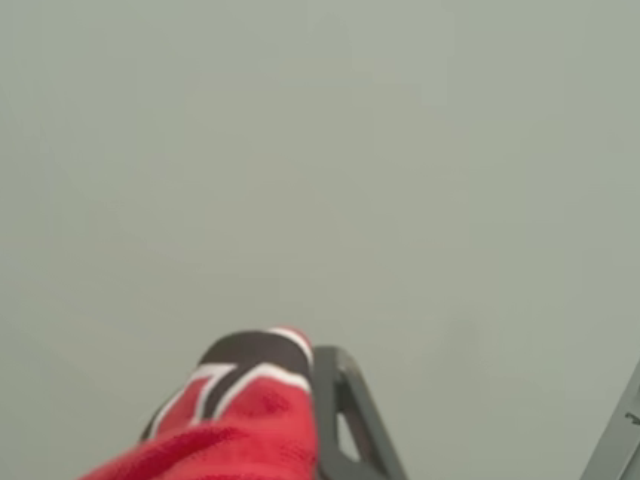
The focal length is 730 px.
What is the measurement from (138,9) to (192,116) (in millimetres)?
89

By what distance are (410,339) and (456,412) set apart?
0.259 feet

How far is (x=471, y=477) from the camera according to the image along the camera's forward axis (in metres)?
0.65

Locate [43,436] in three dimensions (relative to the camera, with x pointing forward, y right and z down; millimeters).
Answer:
(648, -256, 182)

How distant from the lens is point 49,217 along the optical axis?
1.995 feet

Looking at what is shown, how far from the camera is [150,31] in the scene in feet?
1.88

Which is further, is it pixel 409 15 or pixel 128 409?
pixel 128 409

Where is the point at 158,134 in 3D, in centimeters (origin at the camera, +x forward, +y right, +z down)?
(59.2, -13.1, -8.5)

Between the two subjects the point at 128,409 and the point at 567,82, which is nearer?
the point at 567,82

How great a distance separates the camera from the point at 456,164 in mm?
595

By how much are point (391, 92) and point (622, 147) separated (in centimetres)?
18.6

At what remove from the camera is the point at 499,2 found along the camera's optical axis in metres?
0.57

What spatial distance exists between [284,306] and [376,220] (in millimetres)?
107

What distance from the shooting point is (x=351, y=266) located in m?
0.61

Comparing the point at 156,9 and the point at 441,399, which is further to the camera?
the point at 441,399

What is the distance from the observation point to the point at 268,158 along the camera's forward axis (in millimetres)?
595

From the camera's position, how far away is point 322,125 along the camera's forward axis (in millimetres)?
589

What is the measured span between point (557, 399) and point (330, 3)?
0.38 metres

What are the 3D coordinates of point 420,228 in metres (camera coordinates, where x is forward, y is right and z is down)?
(0.607, 0.082, -0.009)

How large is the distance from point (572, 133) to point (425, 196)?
12.2 cm

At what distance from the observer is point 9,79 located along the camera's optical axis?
0.58 m
